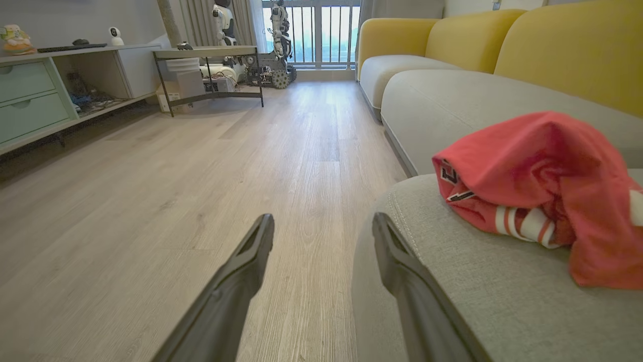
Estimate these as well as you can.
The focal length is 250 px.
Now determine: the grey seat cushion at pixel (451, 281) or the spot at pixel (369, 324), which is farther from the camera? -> The spot at pixel (369, 324), it's more distant.
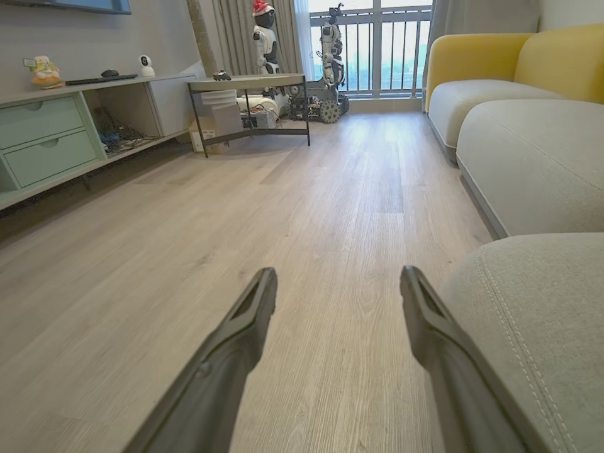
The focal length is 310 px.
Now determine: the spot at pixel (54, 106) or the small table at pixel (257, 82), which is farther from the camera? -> The small table at pixel (257, 82), it's more distant.
